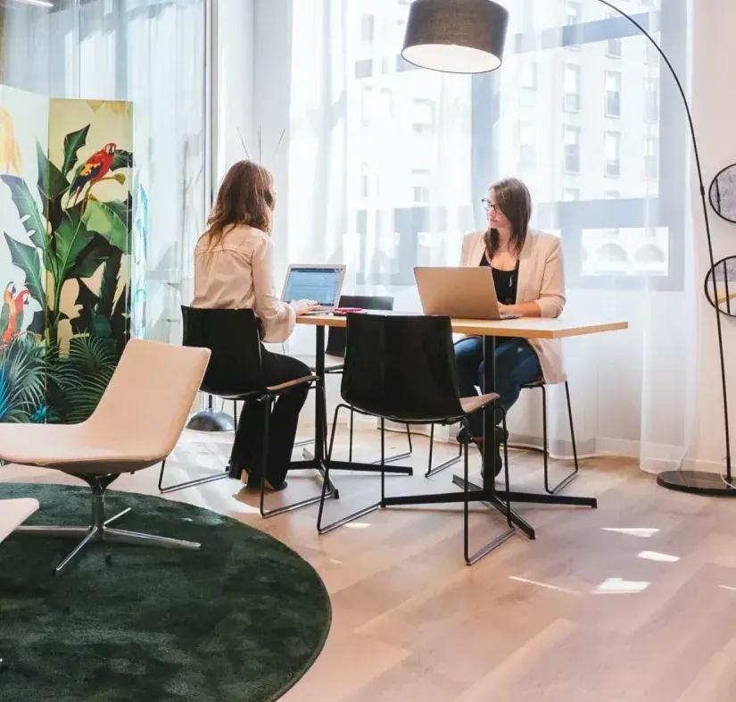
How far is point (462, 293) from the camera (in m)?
3.14
